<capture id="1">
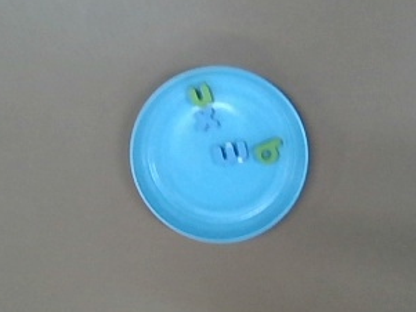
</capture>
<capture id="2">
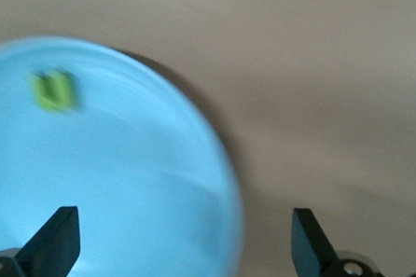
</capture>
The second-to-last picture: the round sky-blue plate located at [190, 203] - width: 20.1 cm
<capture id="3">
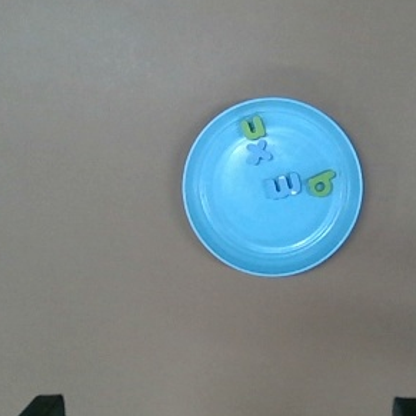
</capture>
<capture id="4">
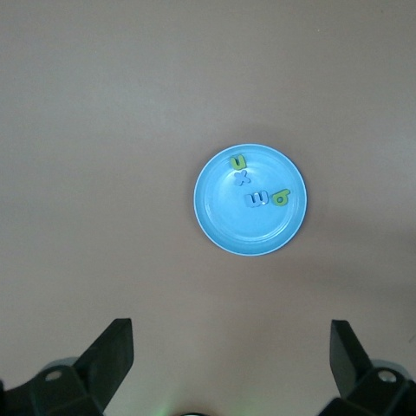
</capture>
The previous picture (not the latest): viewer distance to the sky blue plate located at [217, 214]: 63.9 cm
